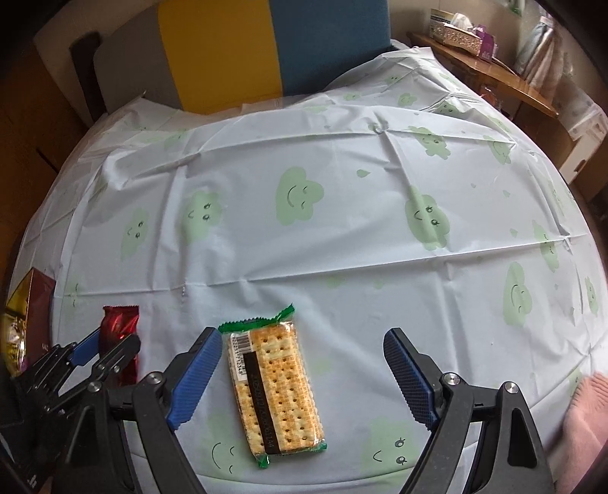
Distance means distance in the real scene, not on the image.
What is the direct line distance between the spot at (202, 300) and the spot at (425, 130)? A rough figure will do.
32 centimetres

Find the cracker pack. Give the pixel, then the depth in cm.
(276, 388), 13 centimetres

